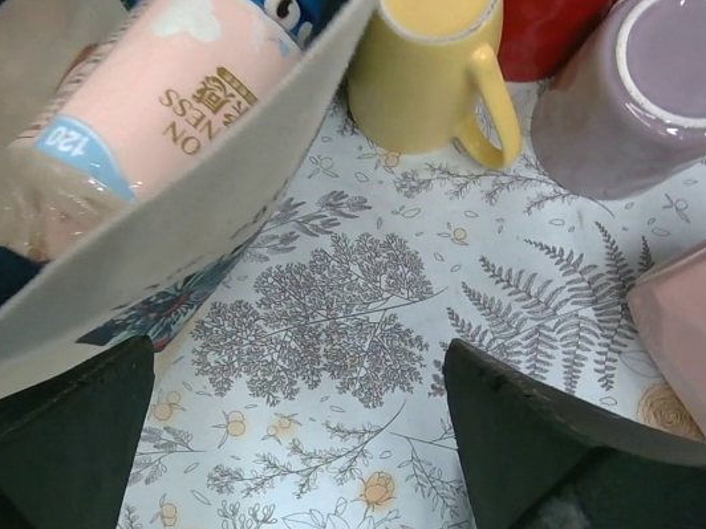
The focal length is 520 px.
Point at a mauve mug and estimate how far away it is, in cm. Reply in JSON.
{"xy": [632, 114], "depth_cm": 23.4}
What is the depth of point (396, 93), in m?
0.267
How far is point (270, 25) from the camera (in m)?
0.220
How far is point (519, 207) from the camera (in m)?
0.317
